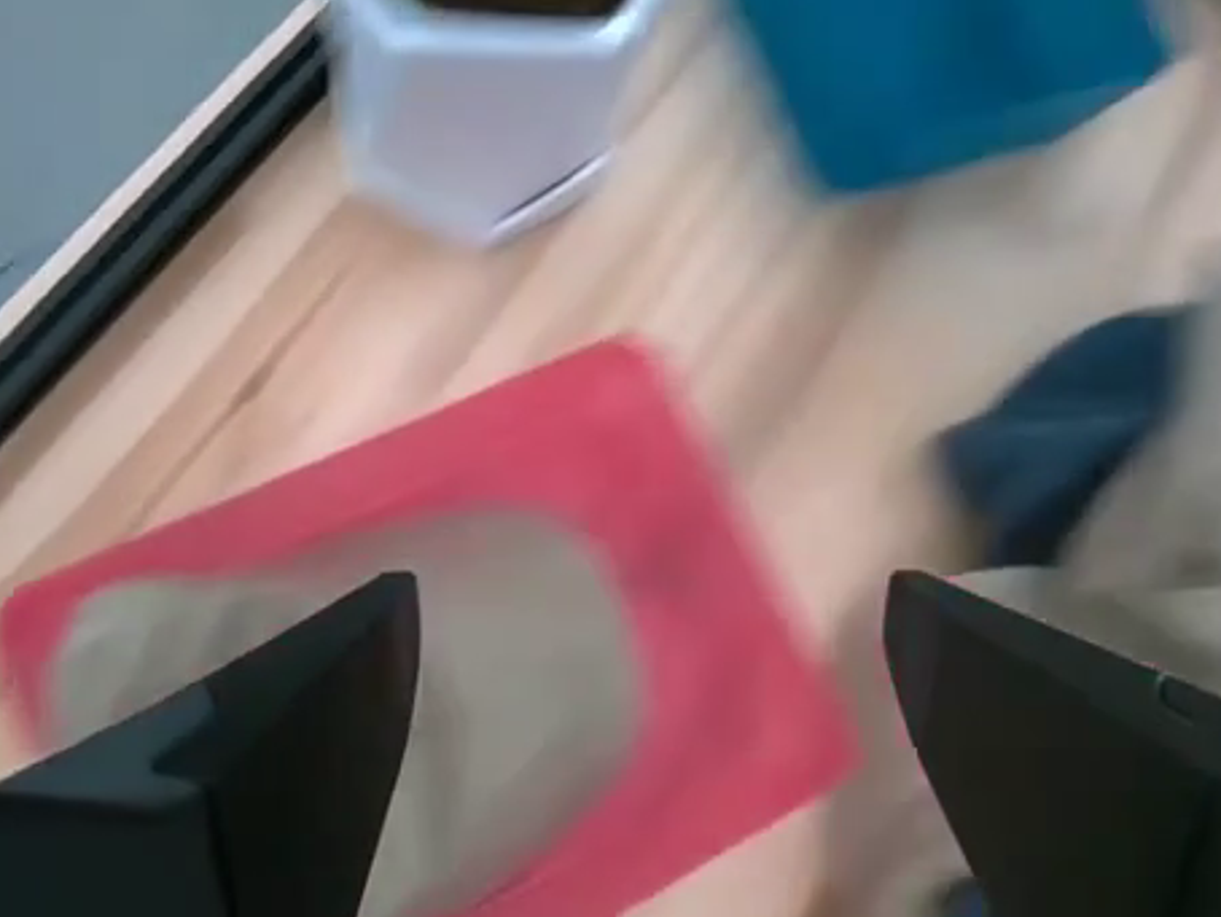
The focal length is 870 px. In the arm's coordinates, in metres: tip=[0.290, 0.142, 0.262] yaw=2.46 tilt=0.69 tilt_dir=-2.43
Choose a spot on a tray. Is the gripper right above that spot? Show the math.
Tray: pixel (601, 485)
Spot straight below the gripper: (530, 708)
Gap right in the picture ~ 0.035 m
Gap up in the picture ~ 0.101 m
Picture right, in the arm's axes = (cos(yaw), sin(yaw)) = (cos(2.46), sin(2.46)) = (-0.777, 0.630)
Picture up, in the arm's axes = (-sin(yaw), cos(yaw)) = (-0.630, -0.777)
Move = gap right * picture right + gap up * picture up = 0.035 * (-0.777, 0.630) + 0.101 * (-0.630, -0.777) = (-0.091, -0.056) m
Target = tip + move = (0.290, 0.142) + (-0.091, -0.056) = (0.199, 0.086) m
Distance to move = sqrt((-0.091)**2 + (-0.056)**2) = 0.107 m
Lined up (within 0.02 m)? 0.107 >= 0.02, so no
